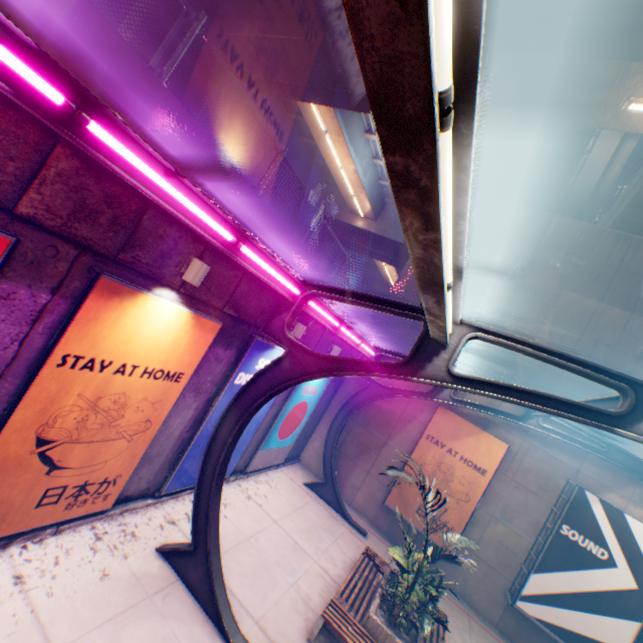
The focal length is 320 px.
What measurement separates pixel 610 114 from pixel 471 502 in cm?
1174

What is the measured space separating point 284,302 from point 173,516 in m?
5.70

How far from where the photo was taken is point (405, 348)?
14.5 meters

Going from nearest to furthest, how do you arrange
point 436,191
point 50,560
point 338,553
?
point 436,191
point 50,560
point 338,553

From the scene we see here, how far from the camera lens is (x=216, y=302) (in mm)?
6477

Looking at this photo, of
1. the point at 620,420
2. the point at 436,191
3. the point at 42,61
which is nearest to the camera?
the point at 436,191

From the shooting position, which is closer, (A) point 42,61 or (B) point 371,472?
(A) point 42,61

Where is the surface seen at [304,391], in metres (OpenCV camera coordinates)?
(-0.61, 2.55, 11.74)

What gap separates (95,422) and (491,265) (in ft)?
48.7

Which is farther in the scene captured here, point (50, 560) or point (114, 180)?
point (50, 560)

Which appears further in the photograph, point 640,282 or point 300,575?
point 640,282

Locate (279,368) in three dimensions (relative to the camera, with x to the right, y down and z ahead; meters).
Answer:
(-0.86, 0.97, 6.67)

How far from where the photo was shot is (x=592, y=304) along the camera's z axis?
12.4 m

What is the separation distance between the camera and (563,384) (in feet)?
39.5

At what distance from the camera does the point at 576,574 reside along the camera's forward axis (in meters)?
9.95

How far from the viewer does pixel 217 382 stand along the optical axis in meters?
7.70

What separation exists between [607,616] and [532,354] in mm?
10602

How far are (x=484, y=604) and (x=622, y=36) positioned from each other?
629 inches

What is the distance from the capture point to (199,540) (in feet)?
20.7

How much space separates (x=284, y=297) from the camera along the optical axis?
7090 mm

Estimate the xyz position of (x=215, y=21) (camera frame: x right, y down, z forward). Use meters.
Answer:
(-3.67, -10.38, 11.13)

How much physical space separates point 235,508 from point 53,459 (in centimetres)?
542

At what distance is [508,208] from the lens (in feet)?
47.6
